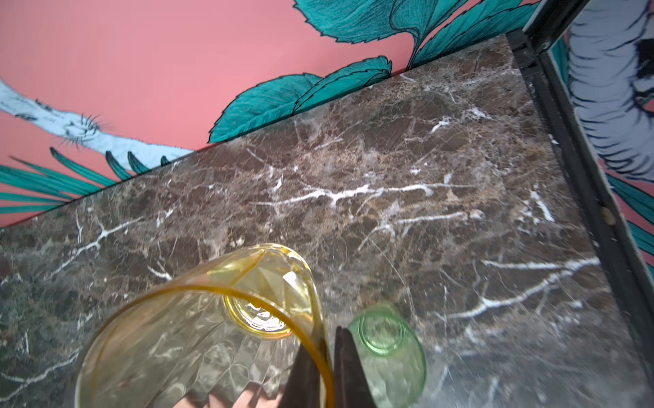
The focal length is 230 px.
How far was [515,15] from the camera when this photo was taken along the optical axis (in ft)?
1.018

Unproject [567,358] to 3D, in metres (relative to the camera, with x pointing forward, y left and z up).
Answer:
(0.257, -0.274, -0.154)

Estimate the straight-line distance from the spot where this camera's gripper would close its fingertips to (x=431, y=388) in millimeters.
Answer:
282

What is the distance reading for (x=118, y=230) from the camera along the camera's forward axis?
448 millimetres

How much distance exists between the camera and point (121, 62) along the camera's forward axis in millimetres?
261

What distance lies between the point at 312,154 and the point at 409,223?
0.579 ft

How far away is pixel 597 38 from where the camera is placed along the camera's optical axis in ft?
0.923

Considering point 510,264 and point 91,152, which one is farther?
point 91,152

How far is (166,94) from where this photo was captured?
31.2cm

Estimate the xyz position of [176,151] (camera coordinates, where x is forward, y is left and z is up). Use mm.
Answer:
(431, 276, 105)

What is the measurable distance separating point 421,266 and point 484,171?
0.470 ft

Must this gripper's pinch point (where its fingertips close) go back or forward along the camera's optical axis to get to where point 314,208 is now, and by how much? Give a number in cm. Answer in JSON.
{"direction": "forward", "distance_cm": 25.9}

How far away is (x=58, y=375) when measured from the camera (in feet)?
1.446

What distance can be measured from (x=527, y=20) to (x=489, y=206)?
0.258m

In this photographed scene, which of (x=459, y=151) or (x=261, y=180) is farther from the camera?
(x=261, y=180)

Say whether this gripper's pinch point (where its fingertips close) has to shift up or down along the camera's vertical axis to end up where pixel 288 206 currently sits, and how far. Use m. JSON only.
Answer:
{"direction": "up", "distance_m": 0.057}

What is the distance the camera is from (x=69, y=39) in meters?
0.230

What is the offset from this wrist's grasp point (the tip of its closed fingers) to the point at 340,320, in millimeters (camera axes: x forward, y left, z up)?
(229, -25, -94)

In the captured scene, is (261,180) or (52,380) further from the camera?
(52,380)

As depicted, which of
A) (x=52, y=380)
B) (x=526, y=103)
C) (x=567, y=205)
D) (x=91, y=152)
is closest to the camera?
(x=567, y=205)

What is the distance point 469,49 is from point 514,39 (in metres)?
0.068

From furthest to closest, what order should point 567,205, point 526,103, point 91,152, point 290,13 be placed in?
1. point 91,152
2. point 526,103
3. point 567,205
4. point 290,13

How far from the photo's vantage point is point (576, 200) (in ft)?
0.897

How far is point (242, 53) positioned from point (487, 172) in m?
0.342

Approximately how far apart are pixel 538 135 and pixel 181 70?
0.456 metres

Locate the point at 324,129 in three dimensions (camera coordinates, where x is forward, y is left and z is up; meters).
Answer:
(0.365, -0.001, 0.121)

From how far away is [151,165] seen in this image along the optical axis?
1.483 feet
